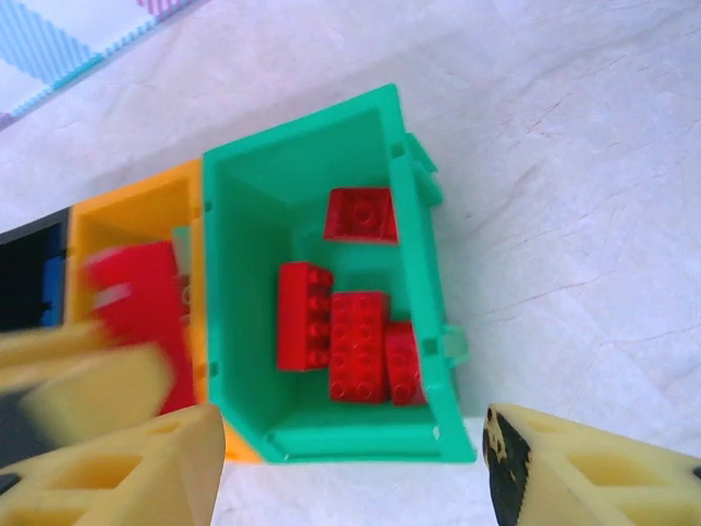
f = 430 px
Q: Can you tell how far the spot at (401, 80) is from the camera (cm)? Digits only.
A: 29.0
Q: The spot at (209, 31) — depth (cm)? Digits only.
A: 38.4
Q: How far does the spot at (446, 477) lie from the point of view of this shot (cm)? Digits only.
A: 23.9
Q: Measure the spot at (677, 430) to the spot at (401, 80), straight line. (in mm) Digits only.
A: 250
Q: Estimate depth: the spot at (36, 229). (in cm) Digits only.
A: 32.5
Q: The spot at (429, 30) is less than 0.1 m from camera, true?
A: Nope.
